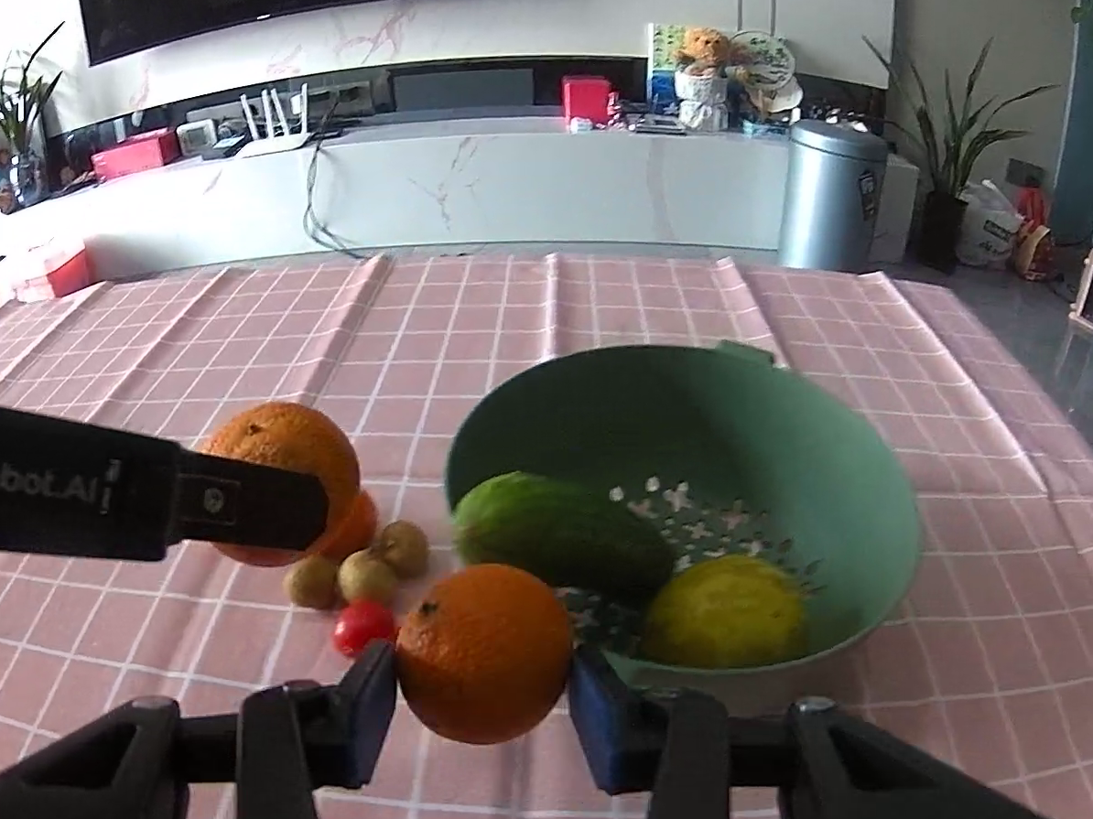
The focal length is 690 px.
Measured across, the tangerine at x=482, y=654 comes to 3.3 cm.
Comparing the small brown fruit at x=401, y=543 with the cucumber, the object at greater depth is the small brown fruit.
The segment joining the yellow fruit at x=731, y=613 and the tangerine at x=482, y=654 has a length of 13.8 cm.
The tangerine at x=482, y=654 is at a depth of 12.2 cm.
